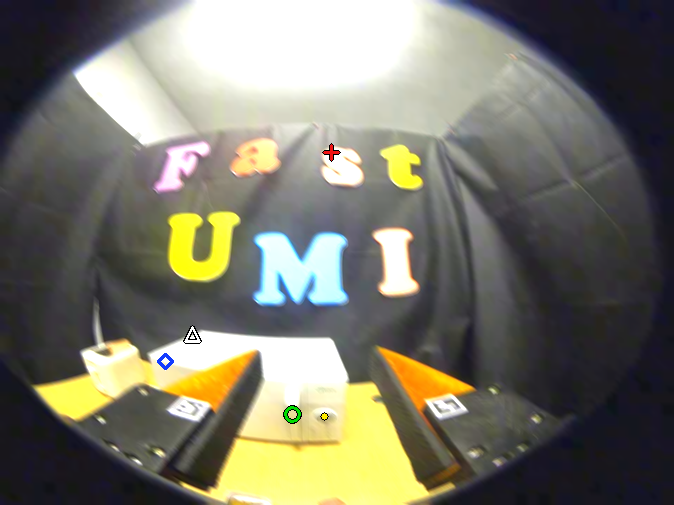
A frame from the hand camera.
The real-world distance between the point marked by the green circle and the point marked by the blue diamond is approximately 26 cm.
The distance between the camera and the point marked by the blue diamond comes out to 29 cm.
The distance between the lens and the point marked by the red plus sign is 98 cm.
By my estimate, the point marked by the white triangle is 71 cm from the camera.
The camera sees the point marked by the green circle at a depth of 29 cm.
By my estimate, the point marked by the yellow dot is 31 cm from the camera.
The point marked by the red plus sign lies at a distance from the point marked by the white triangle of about 108 cm.
